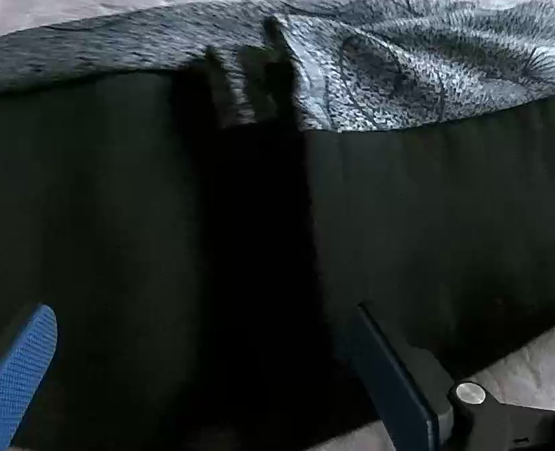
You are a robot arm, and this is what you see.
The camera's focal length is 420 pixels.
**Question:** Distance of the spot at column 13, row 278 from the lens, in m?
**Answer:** 0.155m.

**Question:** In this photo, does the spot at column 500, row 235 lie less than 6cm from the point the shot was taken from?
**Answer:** No.

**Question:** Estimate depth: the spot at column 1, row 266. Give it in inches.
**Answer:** 6.1in.

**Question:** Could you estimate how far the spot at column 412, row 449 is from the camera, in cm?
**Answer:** 7.8cm.

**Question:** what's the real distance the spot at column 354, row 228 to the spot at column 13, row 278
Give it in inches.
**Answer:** 5.5in.

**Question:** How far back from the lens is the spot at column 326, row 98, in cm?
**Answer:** 15.6cm.

